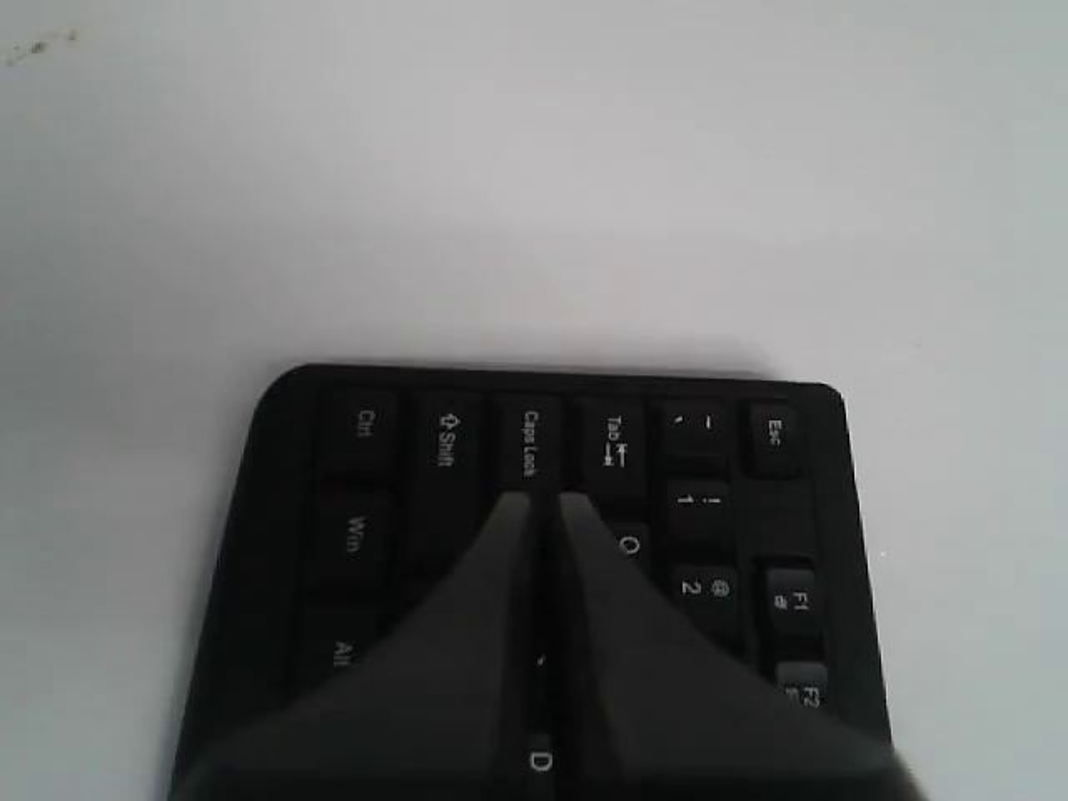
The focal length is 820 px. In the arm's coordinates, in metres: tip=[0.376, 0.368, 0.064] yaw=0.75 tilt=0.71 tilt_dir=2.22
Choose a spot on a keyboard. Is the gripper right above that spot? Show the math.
Keyboard: at (718, 479)
Going straight down, the gripper lands at: (502, 622)
Error right in the image ≈ 0.046 m
Error up in the image ≈ 0.031 m
Image right, in the arm's axes = (cos(yaw), sin(yaw)) = (cos(0.75), sin(0.75)) = (0.732, 0.682)
Image up, in the arm's axes = (-sin(yaw), cos(yaw)) = (-0.682, 0.732)
Move = error right × image right + error up × image up = 0.046 × (0.732, 0.682) + 0.031 × (-0.682, 0.732) = (0.013, 0.054) m
Target = tip + move = (0.376, 0.368) + (0.013, 0.054) = (0.389, 0.422) m
Distance to move = √(0.013² + 0.054²) = 0.056 m
Lined up (within 0.02 m)? 0.056 ≥ 0.02, so no
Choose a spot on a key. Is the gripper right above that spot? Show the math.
Key: at (528, 418)
Going straight down, the gripper lands at: (502, 622)
Error right in the image ≈ 0.003 m
Error up in the image ≈ 0.043 m
Image right, in the arm's axes = (cos(yaw), sin(yaw)) = (cos(0.75), sin(0.75)) = (0.732, 0.682)
Image up, in the arm's axes = (-sin(yaw), cos(yaw)) = (-0.682, 0.732)
Move = error right × image right + error up × image up = 0.003 × (0.732, 0.682) + 0.043 × (-0.682, 0.732) = (-0.027, 0.034) m
Target = tip + move = (0.376, 0.368) + (-0.027, 0.034) = (0.349, 0.402) m
Distance to move = √((-0.027)² + 0.034²) = 0.043 m
Lined up (within 0.02 m)? 0.043 ≥ 0.02, so no
